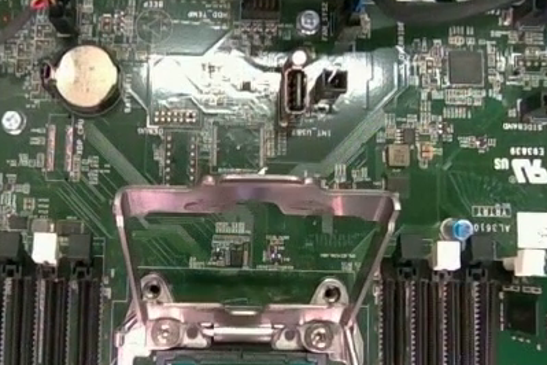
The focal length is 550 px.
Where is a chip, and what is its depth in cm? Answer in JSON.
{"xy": [465, 62], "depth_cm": 17.7}
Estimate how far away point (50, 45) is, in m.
0.177
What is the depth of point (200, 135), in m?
0.175
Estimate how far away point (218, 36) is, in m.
0.178
